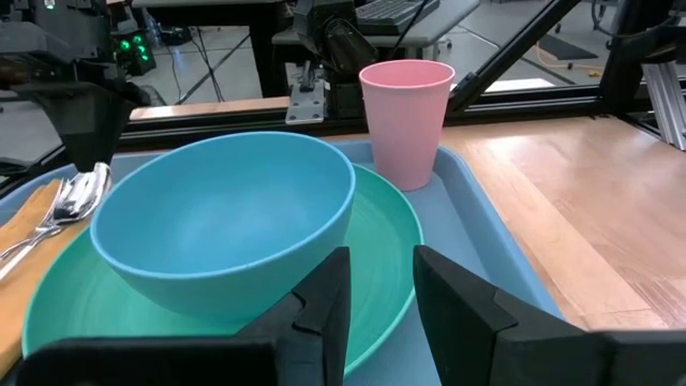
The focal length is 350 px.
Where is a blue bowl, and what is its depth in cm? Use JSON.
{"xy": [220, 221], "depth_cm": 26.6}
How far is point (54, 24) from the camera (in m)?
0.27
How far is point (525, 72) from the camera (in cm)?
303.6
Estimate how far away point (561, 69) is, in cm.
304.1
